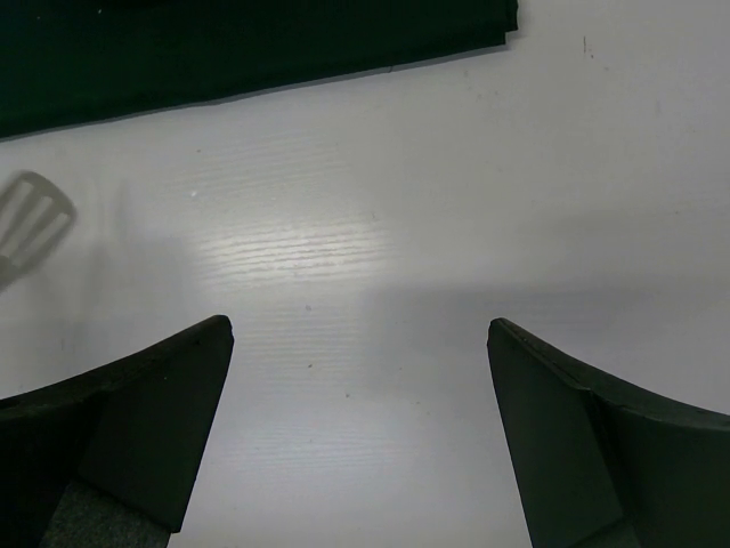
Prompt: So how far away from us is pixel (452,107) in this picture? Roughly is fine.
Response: roughly 27 cm

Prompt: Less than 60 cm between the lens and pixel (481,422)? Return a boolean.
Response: true

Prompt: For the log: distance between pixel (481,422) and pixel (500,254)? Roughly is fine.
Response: roughly 11 cm

